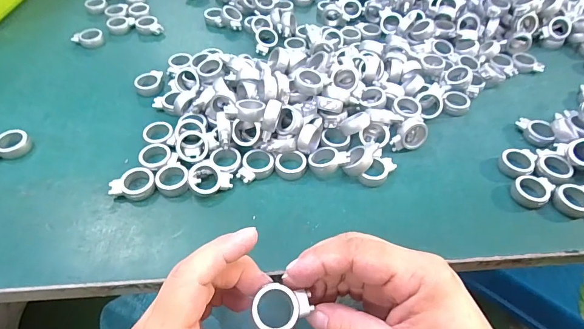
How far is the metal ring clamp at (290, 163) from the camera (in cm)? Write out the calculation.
Edges: (274, 165), (306, 165)
Real size ~ 2.7 cm
Size in the image = 306 - 274 = 32 px
Focal length ~ 360 px
Distance from the camera = focal length * real size / size in the image = 360 * 2.7 / 32 = 30.4 cm
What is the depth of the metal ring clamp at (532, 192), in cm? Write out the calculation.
Edges: (509, 188), (554, 188)
Real size ~ 3.6 cm
Size in the image = 554 - 509 = 45 px
Distance from the camera = focal length * real size / size in the image = 360 * 3.6 / 45 = 28.8 cm
